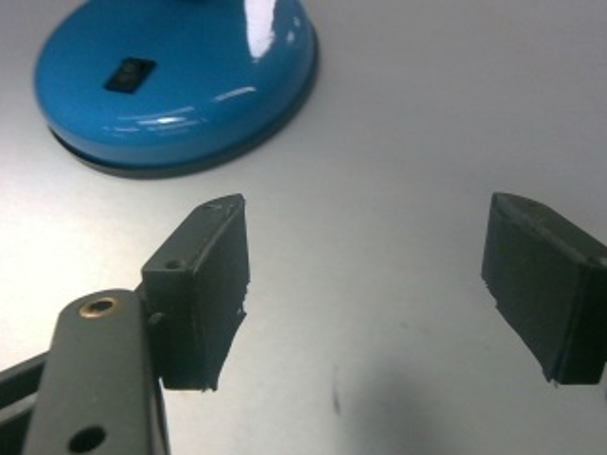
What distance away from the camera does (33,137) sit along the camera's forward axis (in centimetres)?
21.4

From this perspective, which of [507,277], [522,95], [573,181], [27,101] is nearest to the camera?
[507,277]

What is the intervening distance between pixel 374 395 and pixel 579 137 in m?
0.14

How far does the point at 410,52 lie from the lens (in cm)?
21.1

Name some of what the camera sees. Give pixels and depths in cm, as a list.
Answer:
- small black switch (129, 74): 18.8 cm

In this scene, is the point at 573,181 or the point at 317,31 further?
the point at 317,31

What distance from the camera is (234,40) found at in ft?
0.64

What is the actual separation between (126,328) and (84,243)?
0.13 m

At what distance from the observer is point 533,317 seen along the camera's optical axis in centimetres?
7.7

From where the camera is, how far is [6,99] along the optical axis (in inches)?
9.21

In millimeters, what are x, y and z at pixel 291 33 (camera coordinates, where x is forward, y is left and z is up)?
(194, 5, 91)

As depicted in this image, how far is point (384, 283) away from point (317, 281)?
0.079 feet

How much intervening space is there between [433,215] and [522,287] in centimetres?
7.9

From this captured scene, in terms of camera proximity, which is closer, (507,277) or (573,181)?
(507,277)

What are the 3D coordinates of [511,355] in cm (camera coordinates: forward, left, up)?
(12.7, -6.7, -4.1)

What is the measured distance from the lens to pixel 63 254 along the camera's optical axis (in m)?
0.17

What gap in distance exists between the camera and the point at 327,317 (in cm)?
14.3

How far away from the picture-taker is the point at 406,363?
0.430 feet
